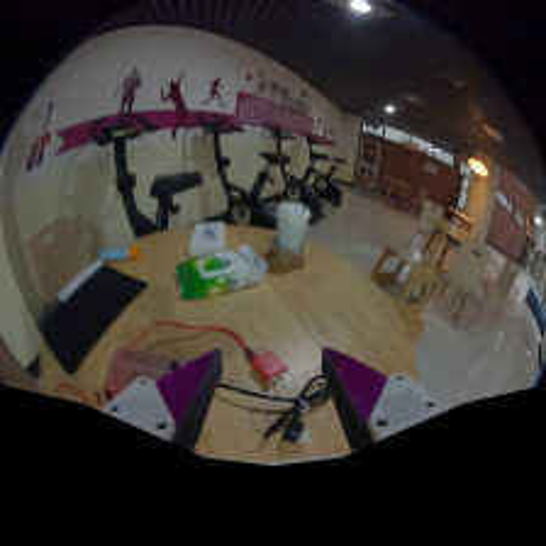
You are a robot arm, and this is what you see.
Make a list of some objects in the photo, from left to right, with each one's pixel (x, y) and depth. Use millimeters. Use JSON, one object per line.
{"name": "orange and blue tube", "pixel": [115, 254], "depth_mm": 519}
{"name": "white box", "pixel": [208, 237], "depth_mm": 629}
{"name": "green wet wipes pack", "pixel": [220, 271], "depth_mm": 469}
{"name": "red power adapter", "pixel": [266, 364], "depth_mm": 310}
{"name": "clear plastic cup", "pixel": [293, 218], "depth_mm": 530}
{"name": "black cable", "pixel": [308, 396], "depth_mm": 271}
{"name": "wooden chair", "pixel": [422, 271], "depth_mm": 1386}
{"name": "wooden chair", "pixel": [430, 210], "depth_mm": 2292}

